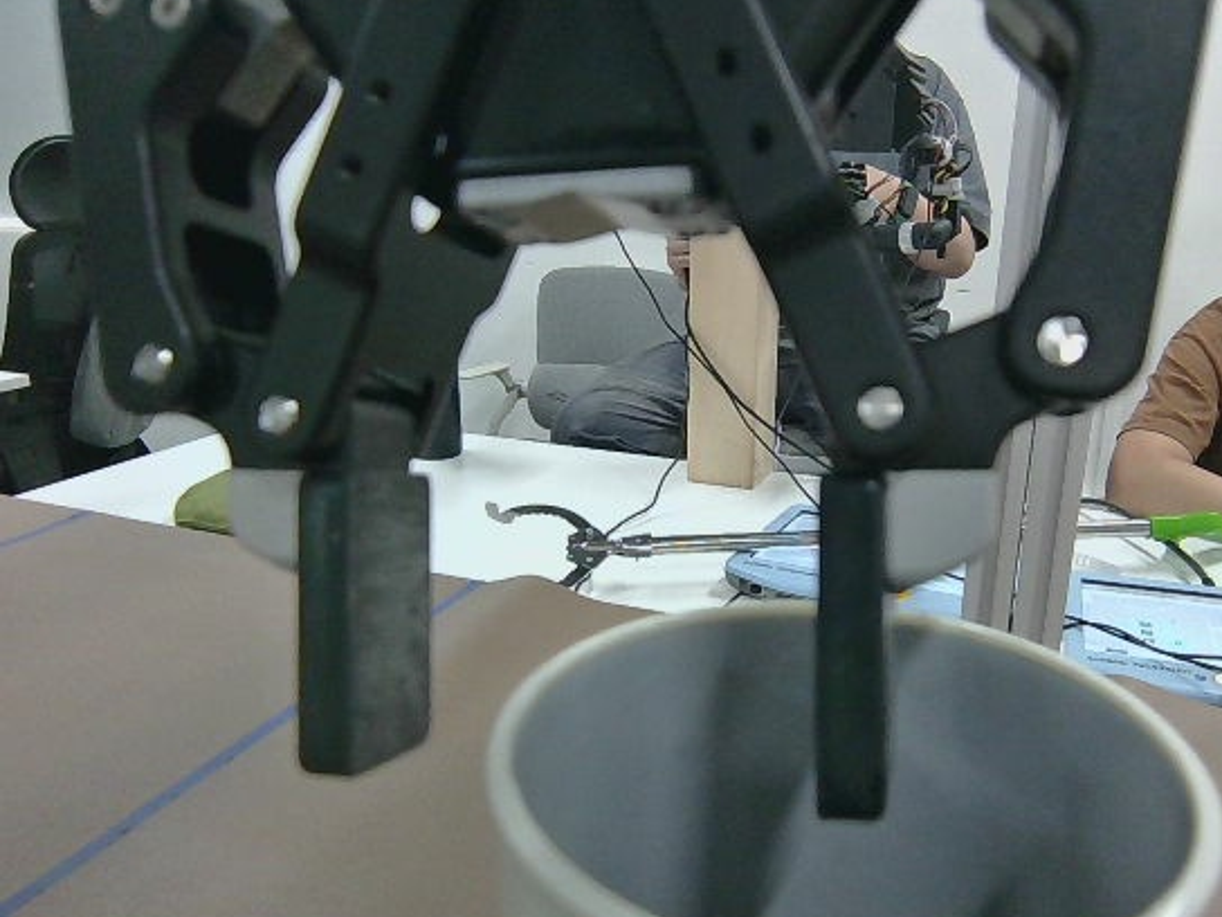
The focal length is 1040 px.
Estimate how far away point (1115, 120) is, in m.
0.107
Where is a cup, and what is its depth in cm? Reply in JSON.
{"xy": [1029, 882], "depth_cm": 14.6}
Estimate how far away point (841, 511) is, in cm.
11.5
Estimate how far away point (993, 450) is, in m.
0.114
